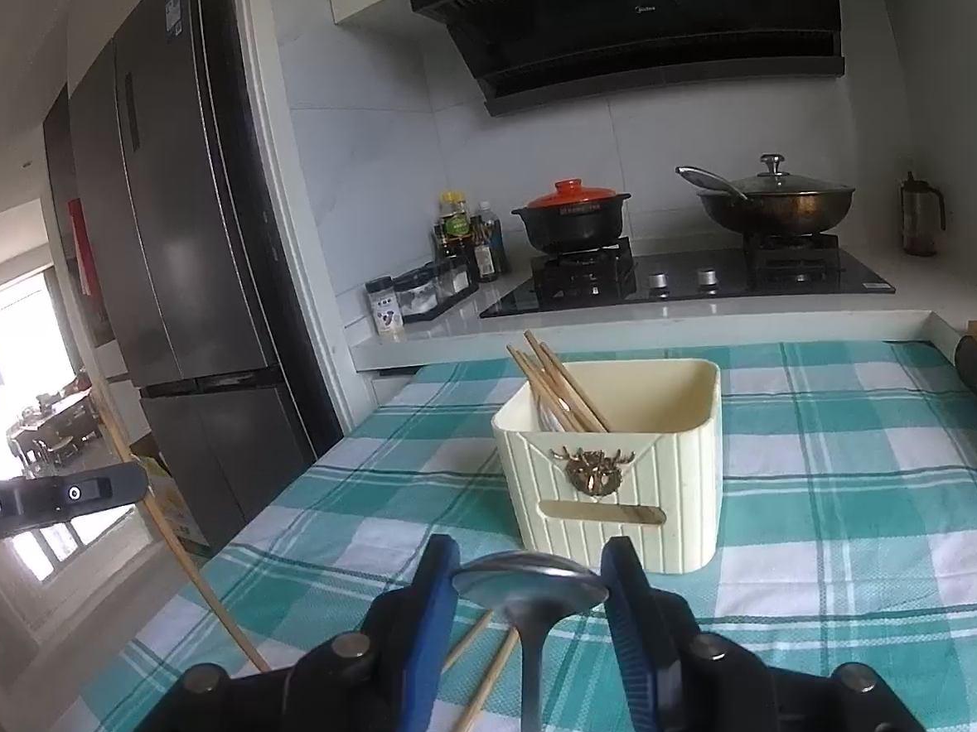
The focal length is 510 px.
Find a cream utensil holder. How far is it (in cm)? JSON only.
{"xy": [644, 481], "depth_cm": 33.3}
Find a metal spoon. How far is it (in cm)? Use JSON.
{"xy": [534, 589], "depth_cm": 10.8}
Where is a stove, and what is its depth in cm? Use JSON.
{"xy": [800, 264], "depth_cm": 81.8}
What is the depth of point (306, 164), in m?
0.818
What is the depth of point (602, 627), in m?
0.333
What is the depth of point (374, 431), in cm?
71.9
